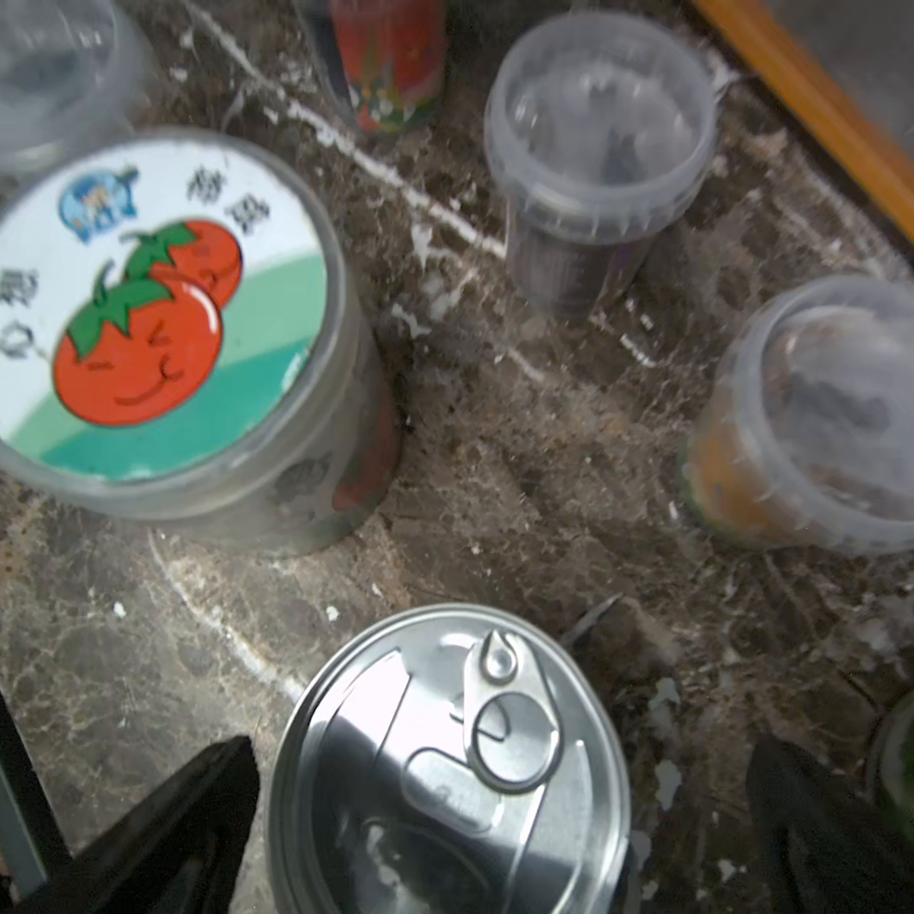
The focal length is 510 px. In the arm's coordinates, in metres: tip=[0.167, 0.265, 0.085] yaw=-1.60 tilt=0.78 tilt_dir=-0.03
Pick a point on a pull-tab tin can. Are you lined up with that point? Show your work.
Pull-tab tin can: pixel (452, 774)
Going straight down, the gripper lands at: (497, 749)
Error right in the image ≈ -0.009 m
Error up in the image ≈ -0.004 m
Image right, in the arm's axes = (cos(yaw), sin(yaw)) = (cos(-1.60), sin(-1.60)) = (-0.029, -1.000)
Image up, in the arm's axes = (-sin(yaw), cos(yaw)) = (1.000, -0.029)
Move = error right × image right + error up × image up = -0.009 × (-0.029, -1.000) + (-0.004) × (1.000, -0.029) = (-0.004, 0.009) m
Goal = tip + move = (0.167, 0.265) + (-0.004, 0.009) = (0.163, 0.274) m
Distance to move = √((-0.004)² + 0.009²) = 0.010 m
Lined up (within 0.02 m)? 0.010 < 0.02, so yes
